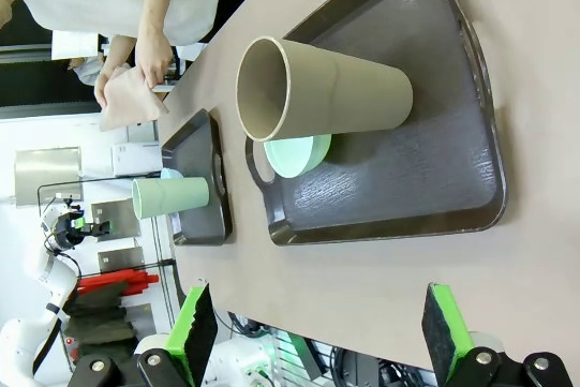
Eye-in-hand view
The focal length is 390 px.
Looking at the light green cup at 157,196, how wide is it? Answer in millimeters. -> 70mm.
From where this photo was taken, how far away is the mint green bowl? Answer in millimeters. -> 471mm.
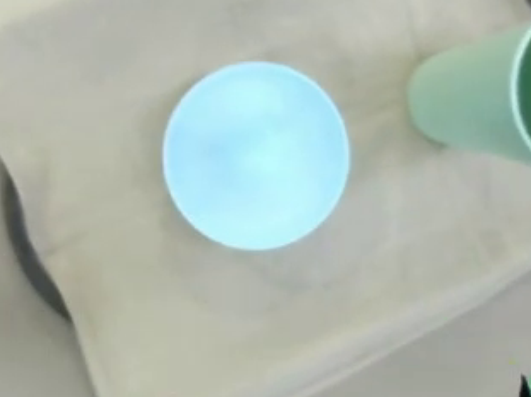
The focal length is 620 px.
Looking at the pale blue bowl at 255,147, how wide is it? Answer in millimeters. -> 116mm.
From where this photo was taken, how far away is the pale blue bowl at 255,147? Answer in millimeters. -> 388mm.
